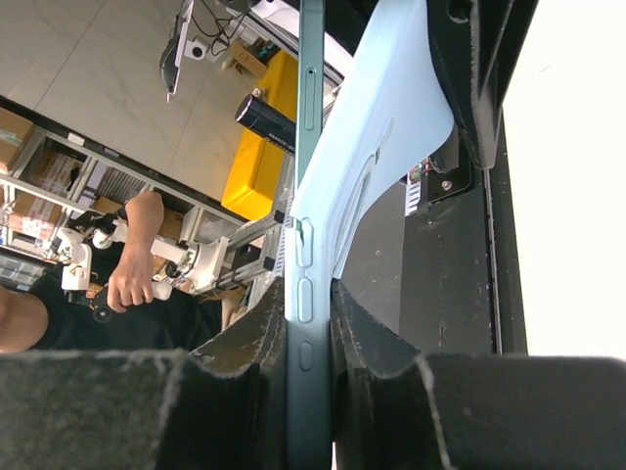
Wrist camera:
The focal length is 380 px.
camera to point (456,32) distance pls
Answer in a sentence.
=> The camera sees point (456,32) at a depth of 131 mm.
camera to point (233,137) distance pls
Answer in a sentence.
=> The camera sees point (233,137) at a depth of 2943 mm.
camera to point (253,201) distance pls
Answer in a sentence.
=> The camera sees point (253,201) at a depth of 2566 mm.
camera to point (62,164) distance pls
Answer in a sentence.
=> The camera sees point (62,164) at a depth of 2362 mm.
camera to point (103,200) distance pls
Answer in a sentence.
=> The camera sees point (103,200) at a depth of 2613 mm.
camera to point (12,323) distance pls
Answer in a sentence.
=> The camera sees point (12,323) at a depth of 791 mm.
